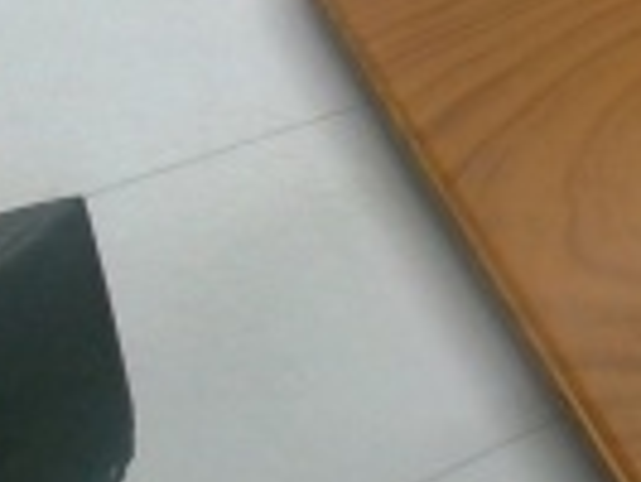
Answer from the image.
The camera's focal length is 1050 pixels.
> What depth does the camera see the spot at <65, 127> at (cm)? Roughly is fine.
26 centimetres
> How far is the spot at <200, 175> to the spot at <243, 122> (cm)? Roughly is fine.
2 centimetres
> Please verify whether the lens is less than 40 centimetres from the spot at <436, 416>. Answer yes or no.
yes
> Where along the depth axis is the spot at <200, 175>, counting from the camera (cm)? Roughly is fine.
25 centimetres
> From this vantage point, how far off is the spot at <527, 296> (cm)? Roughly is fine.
22 centimetres
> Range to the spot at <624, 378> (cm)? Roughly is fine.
21 centimetres
